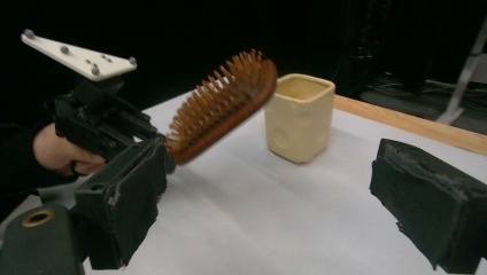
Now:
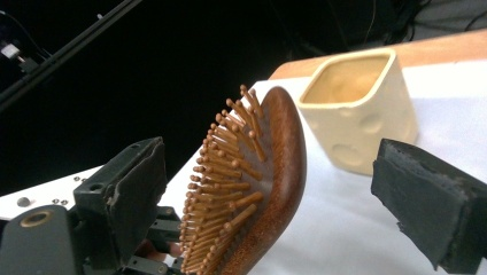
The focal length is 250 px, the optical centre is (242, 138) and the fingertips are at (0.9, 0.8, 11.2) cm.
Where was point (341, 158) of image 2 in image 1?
[276, 140]
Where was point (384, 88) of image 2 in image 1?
[319, 101]
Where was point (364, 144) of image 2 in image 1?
[294, 133]
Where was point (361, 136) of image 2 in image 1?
[295, 126]
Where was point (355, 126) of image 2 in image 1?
[294, 117]
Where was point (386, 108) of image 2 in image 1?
[316, 113]
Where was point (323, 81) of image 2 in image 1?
[286, 85]
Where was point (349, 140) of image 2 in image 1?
[287, 127]
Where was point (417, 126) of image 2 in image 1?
[328, 142]
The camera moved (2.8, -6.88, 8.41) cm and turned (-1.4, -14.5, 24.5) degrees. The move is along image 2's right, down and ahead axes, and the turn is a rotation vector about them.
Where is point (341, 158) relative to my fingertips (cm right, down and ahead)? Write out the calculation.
Match in image 1: (276, 140)
Lens distortion: small
With the camera's turn undone = (276, 140) rotated by (1.4, 14.5, -24.5) degrees = (338, 105)
Disparity in y = 105 − 158 = -53 px
Pixels from centre = 105 − 138 = -33 px
Depth = (focal length × move down − pixels from centre × move ahead) / disparity = (250 × (-6.88) − (-33) × 8.41) / (-53) = (-1720 − (-277.53)) / (-53) = -1442.47 / (-53) = 27.2 cm
Right of the camera ≈ 10.9 cm
Down from the camera ≈ 2.3 cm
From the fingertips = (right, down, depth) − fingertips = (10.9, 2.3, 27.2) − (0.9, 0.8, 11.2) = (10.0, 1.5, 16.0) cm
If I closed now, would that point be between the fingertips? no
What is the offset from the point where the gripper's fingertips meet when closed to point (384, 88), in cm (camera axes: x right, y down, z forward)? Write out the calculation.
Match in image 1: (319, 101)
Lens distortion: small
With the camera's turn undone = (319, 101) rotated by (1.4, 14.5, -24.5) degrees = (367, 44)
Disparity in y = 44 − 88 = -44 px
Pixels from centre = 44 − 138 = -94 px
Depth = (focal length × move down − pixels from centre × move ahead) / disparity = (250 × (-6.88) − (-94) × 8.41) / (-44) = (-1720 − (-790.54)) / (-44) = -929.46 / (-44) = 21.1 cm
Right of the camera = (x − centre x) × depth / focal length = (384 − 242) × 21.1 / 250 = 12.0 cm
Down from the camera = (y − centre y) × depth / focal length = (88 − 138) × 21.1 / 250 = -4.2 cm
From the fingertips = (right, down, depth) − fingertips = (12.0, -4.2, 21.1) − (0.9, 0.8, 11.2) = (11.1, -5.0, 9.9) cm
If I closed now, would that point be between the fingertips? no
